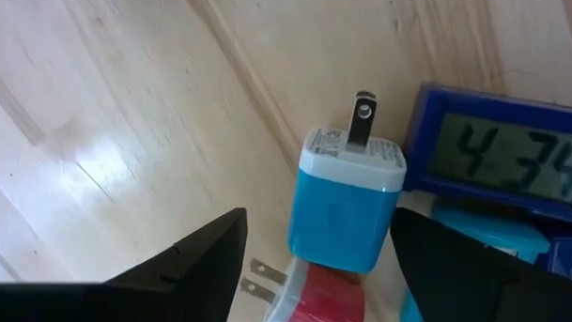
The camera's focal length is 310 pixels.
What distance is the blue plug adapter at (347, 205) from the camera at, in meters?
It's roughly 0.090 m from the lens.
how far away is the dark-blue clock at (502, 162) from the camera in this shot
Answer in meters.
Approximately 0.094 m.
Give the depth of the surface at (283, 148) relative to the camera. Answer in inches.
The depth is 4.9 in.
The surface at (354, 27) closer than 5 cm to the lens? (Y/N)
N
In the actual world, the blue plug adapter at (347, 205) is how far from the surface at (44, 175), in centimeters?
It's about 16.4 cm.
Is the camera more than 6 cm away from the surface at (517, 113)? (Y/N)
Y
